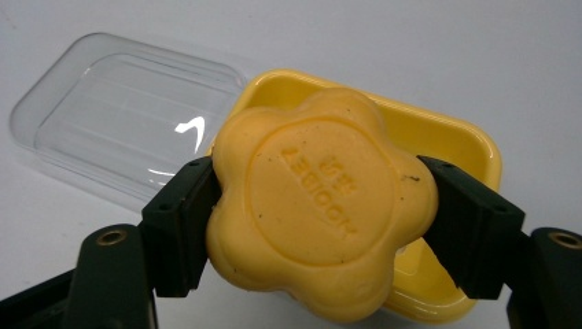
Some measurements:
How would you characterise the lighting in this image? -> The lighting is rather soft and subdued, with a bright reflection on the clear plastic.
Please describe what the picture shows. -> A black gripper holds a yellow-orange, flower-shaped bar resembling soap above a yellow rectangular dish, with a clear plastic lid or tray lying beside it on a pale surface.
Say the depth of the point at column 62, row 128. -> 196mm
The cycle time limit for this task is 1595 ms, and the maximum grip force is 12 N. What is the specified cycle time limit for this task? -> 1595 ms
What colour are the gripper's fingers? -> Black
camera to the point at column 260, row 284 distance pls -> 68mm
